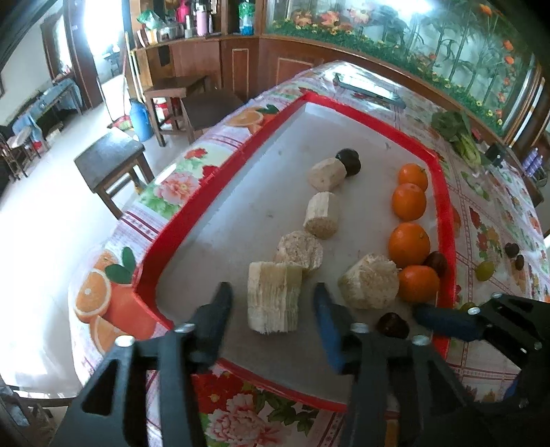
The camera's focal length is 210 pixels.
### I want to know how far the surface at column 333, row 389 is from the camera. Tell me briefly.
About 0.101 m from the camera.

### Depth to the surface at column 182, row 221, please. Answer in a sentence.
It's 0.129 m away.

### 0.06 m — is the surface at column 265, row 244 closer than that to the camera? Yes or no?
No.

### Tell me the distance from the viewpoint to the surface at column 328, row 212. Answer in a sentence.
Its depth is about 0.135 m.

